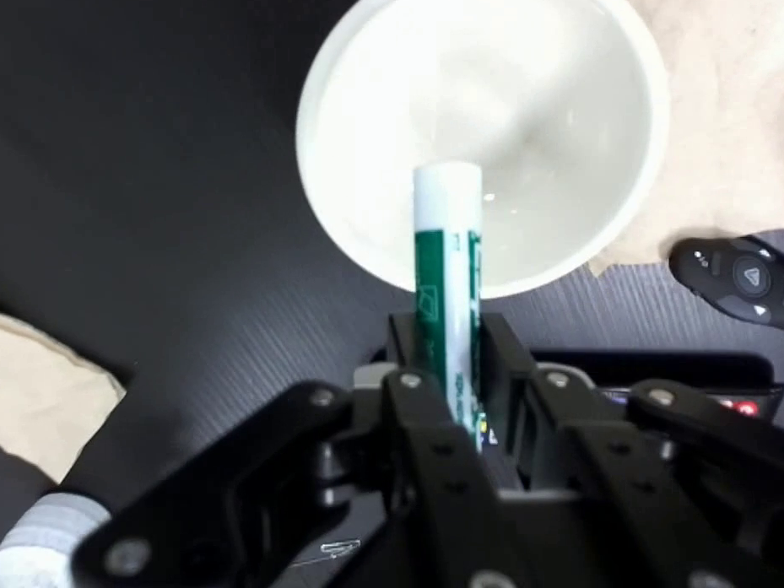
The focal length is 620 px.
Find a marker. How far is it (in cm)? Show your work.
Pixel: (446, 268)
Opposite edges: (416, 306), (479, 305)
Span in the image = sqrt((479 - 416)**2 + (306 - 305)**2) = 63 px
Real span ~ 1.6 cm
Depth = focal length * real span / span in the image = 620 * 1.6 / 63 = 15.7 cm
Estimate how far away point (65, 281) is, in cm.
34.5
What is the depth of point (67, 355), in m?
0.371
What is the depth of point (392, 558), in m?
0.084
